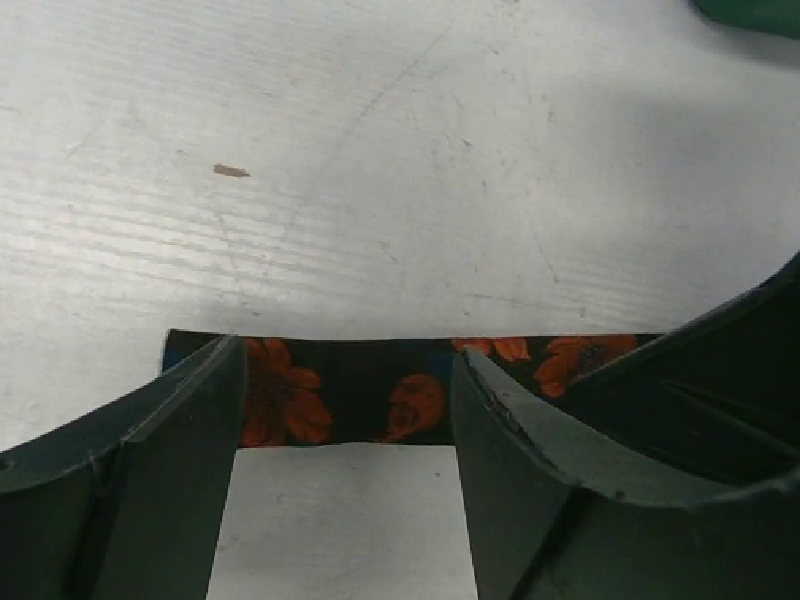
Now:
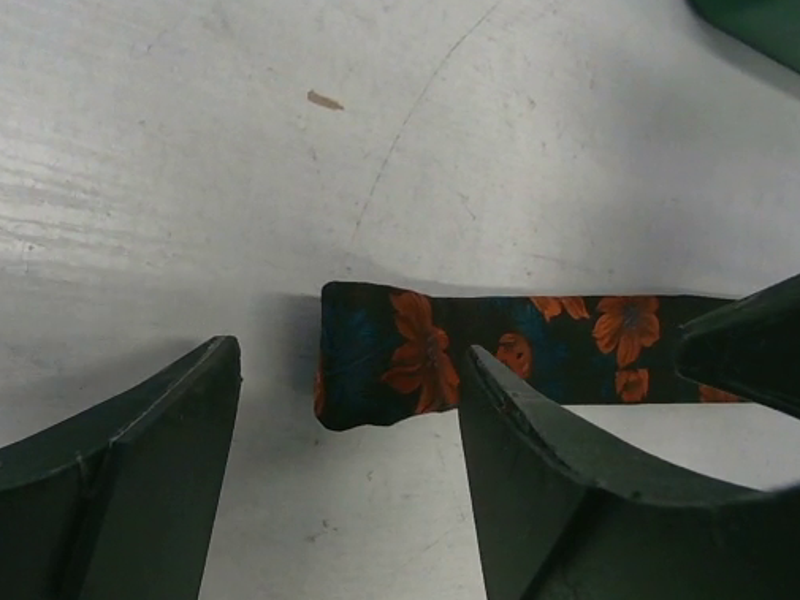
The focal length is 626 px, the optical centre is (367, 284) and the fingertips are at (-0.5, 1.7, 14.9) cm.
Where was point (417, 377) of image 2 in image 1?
[248, 415]
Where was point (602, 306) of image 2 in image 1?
[554, 347]
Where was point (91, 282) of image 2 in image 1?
[31, 329]
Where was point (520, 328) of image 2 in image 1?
[430, 369]
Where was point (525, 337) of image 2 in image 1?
[436, 379]
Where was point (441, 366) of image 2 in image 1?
[289, 404]
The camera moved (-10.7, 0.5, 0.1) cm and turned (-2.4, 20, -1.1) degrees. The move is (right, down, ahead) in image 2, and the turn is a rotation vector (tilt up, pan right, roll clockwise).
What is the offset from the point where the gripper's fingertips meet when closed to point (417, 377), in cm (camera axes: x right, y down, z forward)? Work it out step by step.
In image 1: (248, 415)
Lens distortion: small
Corrected for the turn = (248, 415) rotated by (2.4, -20, 1.1) degrees = (-6, 399)
Parallax in x = -6 − 417 = -423 px
Pixels from centre = -6 − 367 = -373 px
Depth = (focal length × move right − pixels from centre × move ahead) / parallax = (626 × (-10.7) − (-373) × 0.1) / (-423) = (-6698.2 − (-37.3)) / (-423) = -6660.9 / (-423) = 15.7 cm
Right of the camera = (x − centre x) × depth / focal length = (417 − 367) × 15.7 / 626 = 1.3 cm
Down from the camera = (y − centre y) × depth / focal length = (377 − 284) × 15.7 / 626 = 2.3 cm
Offset = (right, down, depth) − fingertips = (1.3, 2.3, 15.7) − (-0.5, 1.7, 14.9) = (1.8, 0.6, 0.8) cm
Between the fingers? maybe
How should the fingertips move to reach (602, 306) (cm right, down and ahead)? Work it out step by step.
In image 1: (554, 347)
Lens distortion: small
Corrected for the turn = (554, 347) rotated by (2.4, -20, 1.1) degrees = (329, 320)
Parallax in x = 329 − 602 = -273 px
Pixels from centre = 329 − 367 = -38 px
Depth = (focal length × move right − pixels from centre × move ahead) / parallax = (626 × (-10.7) − (-38) × 0.1) / (-273) = (-6698.2 − (-3.8)) / (-273) = -6694.4 / (-273) = 24.5 cm
Right of the camera = (x − centre x) × depth / focal length = (602 − 367) × 24.5 / 626 = 9.2 cm
Down from the camera = (y − centre y) × depth / focal length = (306 − 284) × 24.5 / 626 = 0.9 cm
Offset = (right, down, depth) − fingertips = (9.2, 0.9, 24.5) − (-0.5, 1.7, 14.9) = (9.7, -0.8, 9.6) cm
Between the fingers? no
